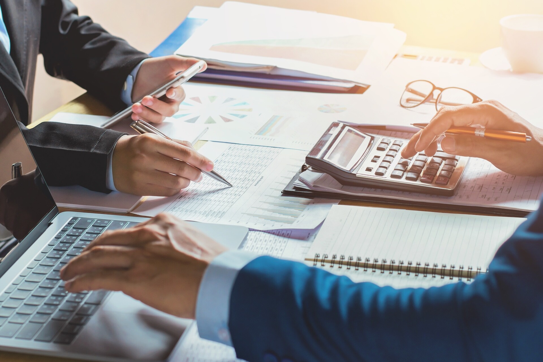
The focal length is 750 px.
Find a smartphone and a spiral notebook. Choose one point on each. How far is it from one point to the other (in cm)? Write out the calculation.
Smartphone: at (158, 92), depth ≈ 96.0 cm
Spiral notebook: at (407, 244), depth ≈ 69.6 cm
Offset across the image ≈ 32.3 cm
Depth offset = 96.0 − 69.6 = 26.4 cm
Total distance = √(offset across the image² + depth offset²) = √(32.3² + 26.4²) = 41.7 cm
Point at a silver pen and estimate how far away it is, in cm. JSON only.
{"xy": [151, 129], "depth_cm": 85.9}
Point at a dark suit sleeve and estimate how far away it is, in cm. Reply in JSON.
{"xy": [72, 153], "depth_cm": 83.4}
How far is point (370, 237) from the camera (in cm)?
70.9
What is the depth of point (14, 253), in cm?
70.4
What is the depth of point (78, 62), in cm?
112.2
